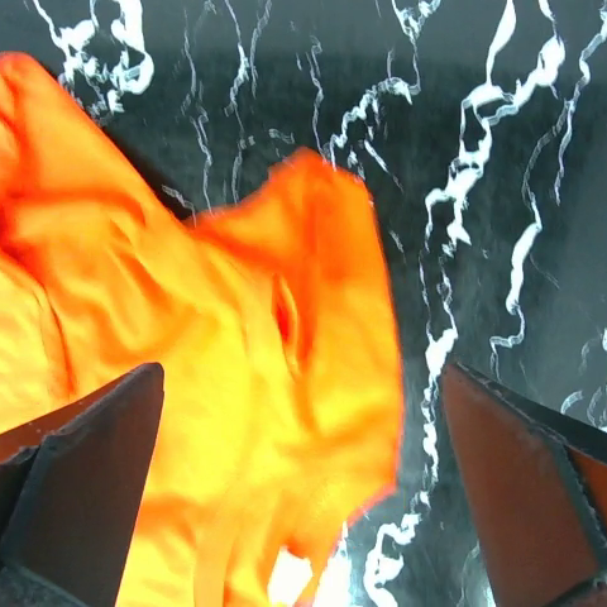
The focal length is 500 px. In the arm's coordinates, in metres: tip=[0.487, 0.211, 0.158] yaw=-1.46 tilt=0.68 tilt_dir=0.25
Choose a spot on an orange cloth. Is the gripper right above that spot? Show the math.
Orange cloth: pixel (51, 277)
Where the gripper would land: (332, 293)
Offset right in the picture ≈ -0.168 m
Offset up in the picture ≈ 0.010 m
Picture right, in the arm's axes = (cos(yaw), sin(yaw)) = (cos(-1.46), sin(-1.46)) = (0.111, -0.994)
Picture up, in the arm's axes = (-sin(yaw), cos(yaw)) = (0.994, 0.111)
Move = offset right · picture right + offset up · picture up = -0.168 · (0.111, -0.994) + 0.010 · (0.994, 0.111) = (-0.009, 0.168) m
Goal = tip + move = (0.487, 0.211) + (-0.009, 0.168) = (0.478, 0.379) m
Distance to move = √((-0.009)² + 0.168²) = 0.168 m
Lined up (within 0.02 m)? 0.168 ≥ 0.02, so no
